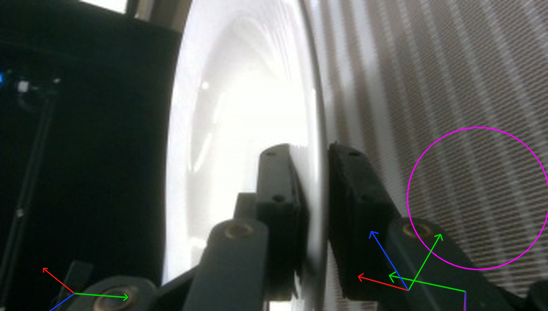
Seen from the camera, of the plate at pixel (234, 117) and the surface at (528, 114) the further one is the plate at pixel (234, 117).
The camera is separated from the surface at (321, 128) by 3.1 in.
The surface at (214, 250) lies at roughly 2.6 in from the camera.
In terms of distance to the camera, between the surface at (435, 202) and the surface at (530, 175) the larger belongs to the surface at (435, 202).
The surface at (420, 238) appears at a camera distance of 2.6 in.
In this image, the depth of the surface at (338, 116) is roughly 9.0 in.
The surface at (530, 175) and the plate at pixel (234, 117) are 5.5 in apart.
